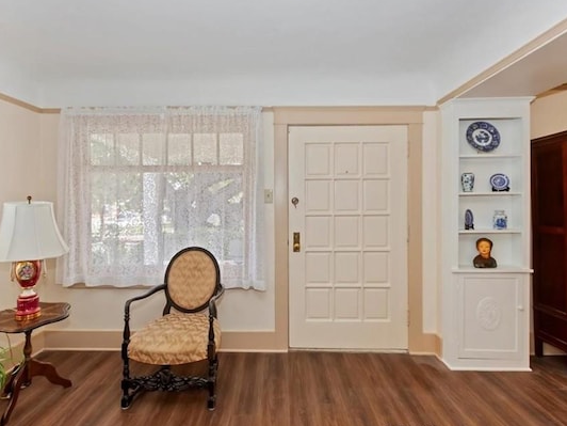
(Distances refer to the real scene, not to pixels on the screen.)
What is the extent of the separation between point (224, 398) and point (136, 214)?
1.76 m

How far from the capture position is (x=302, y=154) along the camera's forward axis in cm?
321

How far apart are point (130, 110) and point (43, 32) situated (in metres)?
0.88

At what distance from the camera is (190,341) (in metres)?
2.31

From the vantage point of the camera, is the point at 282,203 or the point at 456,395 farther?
the point at 282,203

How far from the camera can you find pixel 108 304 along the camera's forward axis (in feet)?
10.6

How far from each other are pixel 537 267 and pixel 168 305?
3.29m

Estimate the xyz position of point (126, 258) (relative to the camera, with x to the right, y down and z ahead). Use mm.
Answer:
(-1470, 428, 3111)

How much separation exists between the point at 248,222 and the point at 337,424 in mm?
1700

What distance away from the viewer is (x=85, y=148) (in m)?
3.09

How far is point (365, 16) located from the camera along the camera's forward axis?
84.7 inches

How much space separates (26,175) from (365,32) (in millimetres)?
3136

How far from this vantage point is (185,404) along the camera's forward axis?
7.69 ft

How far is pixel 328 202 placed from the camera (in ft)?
10.6

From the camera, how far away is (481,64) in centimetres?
247

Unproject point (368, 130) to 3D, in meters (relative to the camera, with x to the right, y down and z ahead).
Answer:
(0.80, -0.77, 3.21)

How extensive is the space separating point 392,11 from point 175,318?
8.66 feet

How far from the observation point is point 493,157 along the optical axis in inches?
118

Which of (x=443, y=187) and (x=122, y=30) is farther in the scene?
(x=443, y=187)

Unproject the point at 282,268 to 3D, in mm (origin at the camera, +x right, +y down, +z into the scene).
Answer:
(-7, 525, 3199)
